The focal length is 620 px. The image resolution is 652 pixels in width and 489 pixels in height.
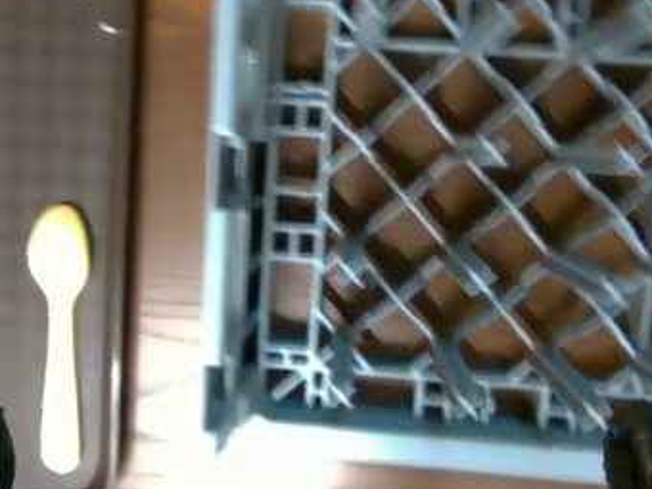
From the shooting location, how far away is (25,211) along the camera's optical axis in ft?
1.16

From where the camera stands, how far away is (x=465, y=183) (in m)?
0.34

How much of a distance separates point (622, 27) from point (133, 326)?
30.8 centimetres

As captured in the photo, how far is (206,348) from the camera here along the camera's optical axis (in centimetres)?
25.6

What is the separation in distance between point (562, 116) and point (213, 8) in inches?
7.66

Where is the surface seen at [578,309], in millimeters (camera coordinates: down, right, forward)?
(36, 138, 348)

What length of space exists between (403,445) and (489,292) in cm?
9.4

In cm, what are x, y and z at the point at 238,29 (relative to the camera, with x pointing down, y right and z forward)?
(-8.4, -3.4, 23.9)

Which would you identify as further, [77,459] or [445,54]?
[77,459]

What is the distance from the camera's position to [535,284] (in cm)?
34.6

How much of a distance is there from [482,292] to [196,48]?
0.20 meters

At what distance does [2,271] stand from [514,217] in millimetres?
291

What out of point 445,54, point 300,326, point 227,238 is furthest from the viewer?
point 300,326

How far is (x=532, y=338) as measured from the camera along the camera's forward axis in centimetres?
33.8

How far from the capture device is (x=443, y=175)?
0.34 meters

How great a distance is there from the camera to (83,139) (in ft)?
1.13

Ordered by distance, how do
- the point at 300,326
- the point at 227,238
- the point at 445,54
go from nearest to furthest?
the point at 227,238 < the point at 445,54 < the point at 300,326

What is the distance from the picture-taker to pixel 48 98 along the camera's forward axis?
0.34 m

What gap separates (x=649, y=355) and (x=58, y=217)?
1.081 feet

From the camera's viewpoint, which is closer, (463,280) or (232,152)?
(232,152)

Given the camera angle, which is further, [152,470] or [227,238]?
[152,470]

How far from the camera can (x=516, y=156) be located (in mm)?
333

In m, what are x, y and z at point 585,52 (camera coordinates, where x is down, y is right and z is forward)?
(-0.096, 0.129, 0.312)
